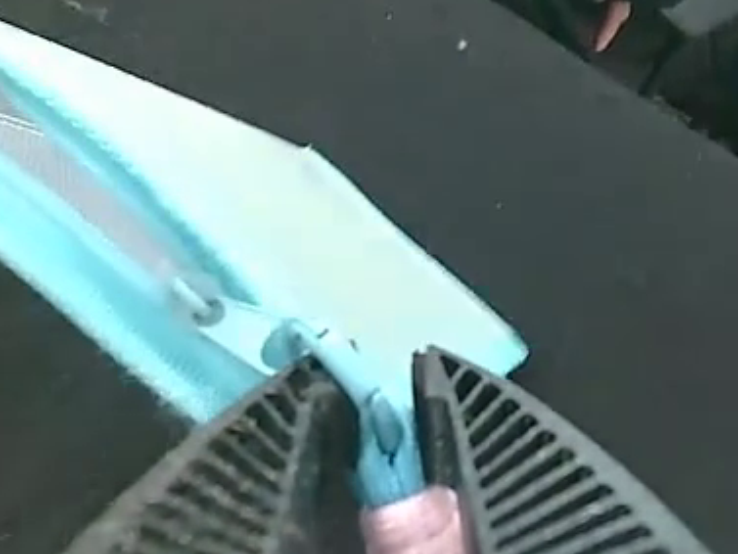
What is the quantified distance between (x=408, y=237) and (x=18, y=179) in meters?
0.198

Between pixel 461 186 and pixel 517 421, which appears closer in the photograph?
pixel 517 421

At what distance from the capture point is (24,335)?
296 millimetres

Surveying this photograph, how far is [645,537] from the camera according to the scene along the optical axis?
87mm

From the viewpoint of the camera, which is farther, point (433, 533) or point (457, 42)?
point (457, 42)

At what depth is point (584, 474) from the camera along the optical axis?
3.79 inches

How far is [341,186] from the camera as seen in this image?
335 mm

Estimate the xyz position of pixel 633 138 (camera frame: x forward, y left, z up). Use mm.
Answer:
(404, -125, 66)

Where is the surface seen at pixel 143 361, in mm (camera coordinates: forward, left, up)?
(154, 37, -14)

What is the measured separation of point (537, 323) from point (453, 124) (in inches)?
4.27

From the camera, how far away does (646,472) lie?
0.299m

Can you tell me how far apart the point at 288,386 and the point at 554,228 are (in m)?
0.261

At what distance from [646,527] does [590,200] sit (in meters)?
0.301

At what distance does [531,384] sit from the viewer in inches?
12.33

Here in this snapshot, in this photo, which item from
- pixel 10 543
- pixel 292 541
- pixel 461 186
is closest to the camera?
pixel 292 541

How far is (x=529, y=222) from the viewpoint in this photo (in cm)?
36.1

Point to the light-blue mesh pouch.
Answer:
(128,204)

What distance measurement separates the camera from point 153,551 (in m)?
0.090
